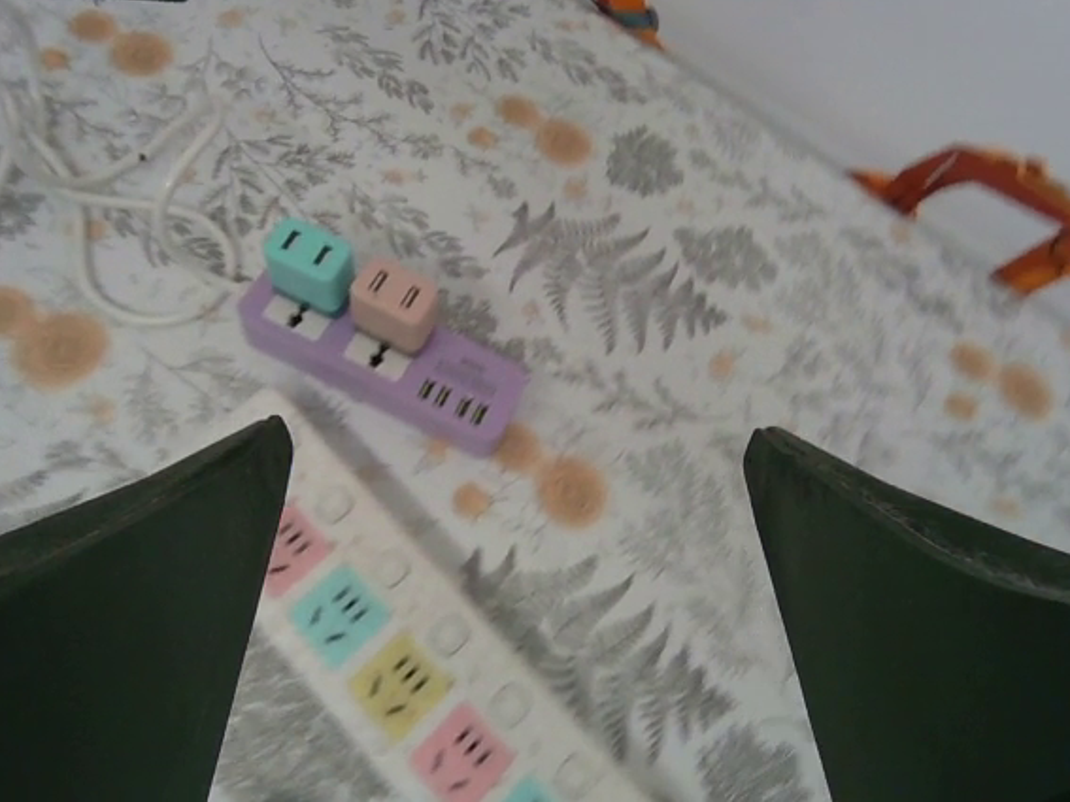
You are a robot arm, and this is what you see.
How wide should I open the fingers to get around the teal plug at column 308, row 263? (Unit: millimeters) About 46 millimeters
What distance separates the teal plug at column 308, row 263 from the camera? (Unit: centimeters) About 36.8 centimeters
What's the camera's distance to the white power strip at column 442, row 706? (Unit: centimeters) About 33.3 centimeters
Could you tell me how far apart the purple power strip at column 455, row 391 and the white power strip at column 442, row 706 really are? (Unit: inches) About 6.1 inches
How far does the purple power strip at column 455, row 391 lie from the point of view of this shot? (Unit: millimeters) About 402 millimeters
